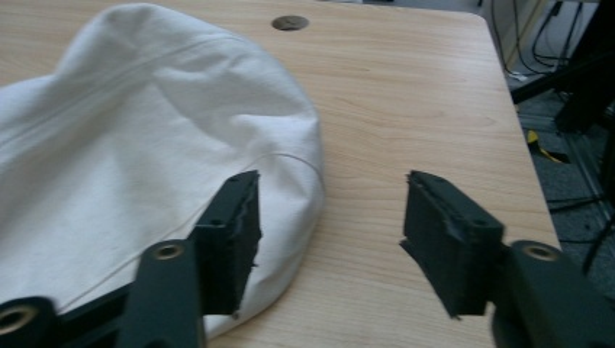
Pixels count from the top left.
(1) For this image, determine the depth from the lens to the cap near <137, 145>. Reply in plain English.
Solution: Looking through the camera, the cap near <137, 145> is about 23.3 centimetres away.
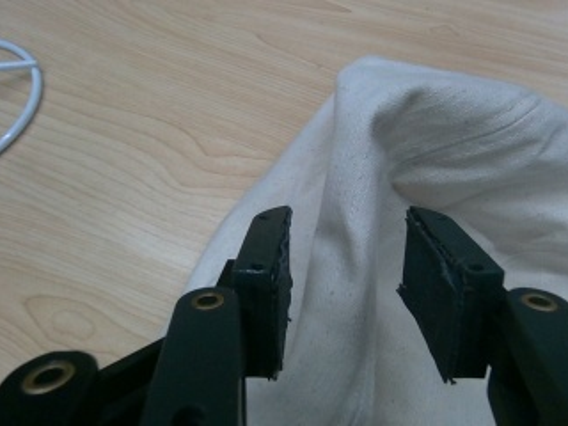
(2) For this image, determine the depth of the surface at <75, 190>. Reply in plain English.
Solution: Looking through the camera, the surface at <75, 190> is about 24.6 centimetres away.
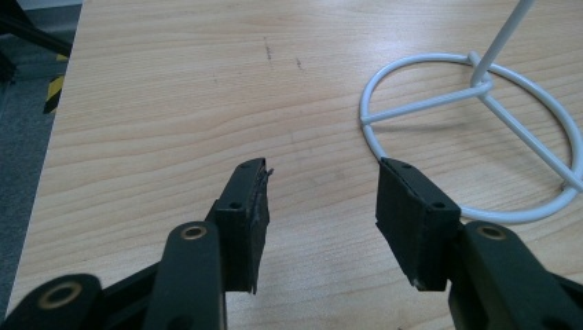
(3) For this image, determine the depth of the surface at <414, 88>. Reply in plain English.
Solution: Looking through the camera, the surface at <414, 88> is about 21.3 centimetres away.
